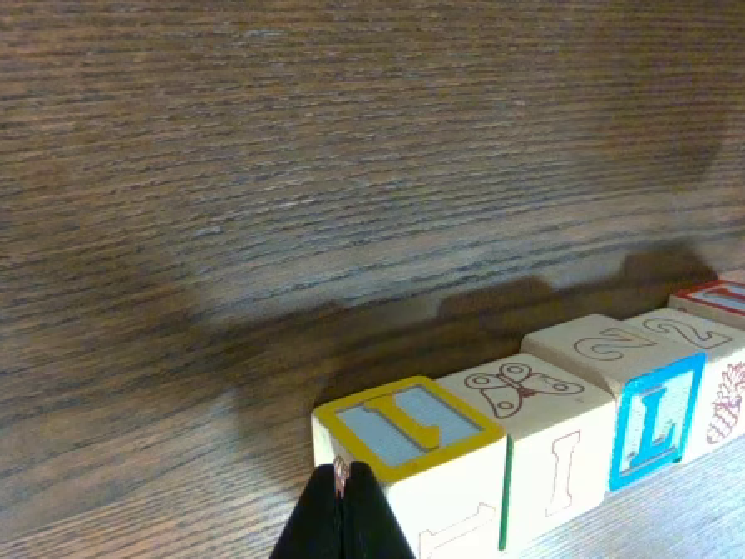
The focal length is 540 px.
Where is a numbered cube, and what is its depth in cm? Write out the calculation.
Location: (642, 366)
Endpoints: (590, 317), (680, 457)
Size in the image = sqrt((680 - 590)^2 + (457 - 317)^2) = 166 px
Actual size ≈ 4.1 cm
Depth = focal length * actual size / size in the image = 540 * 4.1 / 166 = 13.3 cm
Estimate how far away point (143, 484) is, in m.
0.104
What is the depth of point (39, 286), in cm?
8.6
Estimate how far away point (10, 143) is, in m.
0.079
